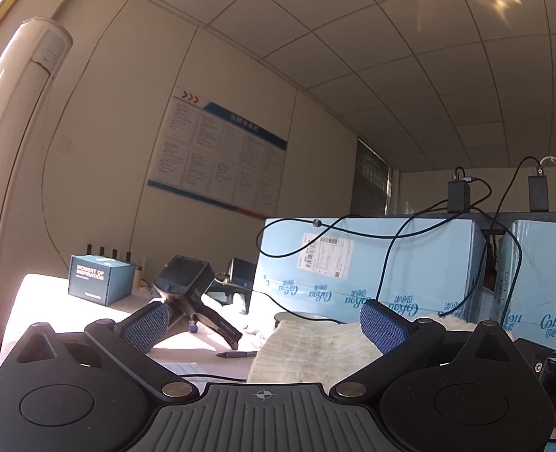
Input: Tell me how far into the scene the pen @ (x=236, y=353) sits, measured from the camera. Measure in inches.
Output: Depth: 18.4 inches.
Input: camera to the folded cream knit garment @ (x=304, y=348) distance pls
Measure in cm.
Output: 27.8 centimetres or so.
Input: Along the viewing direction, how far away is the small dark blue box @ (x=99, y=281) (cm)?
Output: About 57.6 centimetres.
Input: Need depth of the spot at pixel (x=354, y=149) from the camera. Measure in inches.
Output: Approximately 140.2 inches.
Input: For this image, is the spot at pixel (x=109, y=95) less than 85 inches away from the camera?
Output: yes
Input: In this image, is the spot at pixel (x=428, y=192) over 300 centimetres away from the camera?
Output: yes
